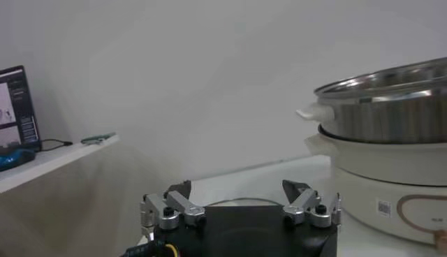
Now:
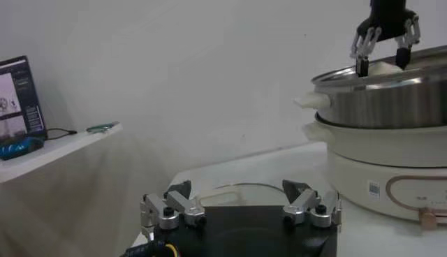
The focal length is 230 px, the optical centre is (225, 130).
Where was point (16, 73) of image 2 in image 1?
[12, 83]
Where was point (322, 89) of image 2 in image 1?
[325, 101]
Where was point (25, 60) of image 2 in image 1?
[22, 70]
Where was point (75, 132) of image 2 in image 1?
[71, 143]
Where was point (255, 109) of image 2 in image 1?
[256, 120]
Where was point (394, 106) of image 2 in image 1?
[404, 119]
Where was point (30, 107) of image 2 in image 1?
[25, 118]
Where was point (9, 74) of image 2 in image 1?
[5, 84]
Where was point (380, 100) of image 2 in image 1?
[388, 113]
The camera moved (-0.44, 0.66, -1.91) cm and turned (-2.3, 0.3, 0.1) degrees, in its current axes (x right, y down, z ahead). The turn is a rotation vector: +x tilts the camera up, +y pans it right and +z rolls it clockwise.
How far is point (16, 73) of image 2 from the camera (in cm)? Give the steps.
Match in image 1: (12, 83)
Lens distortion: small
Without the rotation = (12, 83) rotated by (2.3, -0.3, -0.1) degrees = (8, 73)
Disparity in x = 8 - 16 = -8 px, too small to triangulate
Estimated depth ≈ 66.6 cm
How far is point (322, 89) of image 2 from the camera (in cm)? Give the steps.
Match in image 1: (325, 101)
Lens distortion: small
Without the rotation = (325, 101) rotated by (2.3, -0.3, -0.1) degrees = (324, 91)
Disparity in x = 324 - 322 = 2 px, too small to triangulate
Estimated depth ≈ 37.9 cm
